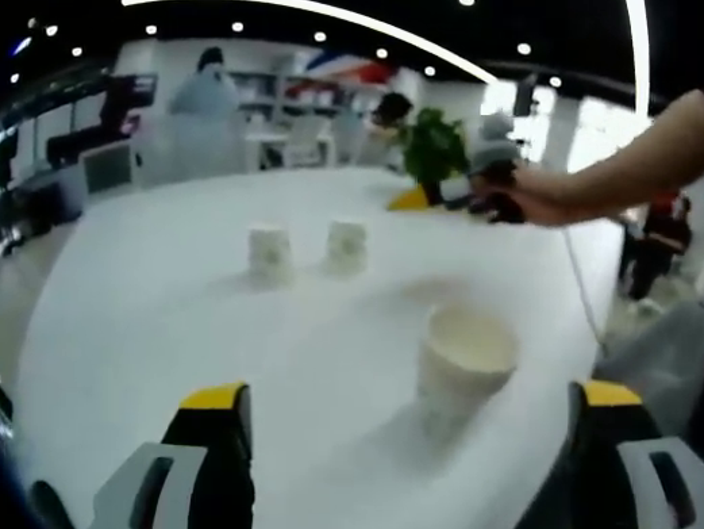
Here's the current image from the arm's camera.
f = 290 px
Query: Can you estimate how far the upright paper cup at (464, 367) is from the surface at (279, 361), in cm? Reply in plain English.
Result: As the crow flies, the surface at (279, 361) to the upright paper cup at (464, 367) is 19.1 cm.
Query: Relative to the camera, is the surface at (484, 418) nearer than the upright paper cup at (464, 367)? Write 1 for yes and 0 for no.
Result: 0
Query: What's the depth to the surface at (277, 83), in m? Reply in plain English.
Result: The range from the camera to the surface at (277, 83) is 4.232 m.
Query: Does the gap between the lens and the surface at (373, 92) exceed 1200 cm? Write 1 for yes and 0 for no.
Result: 0
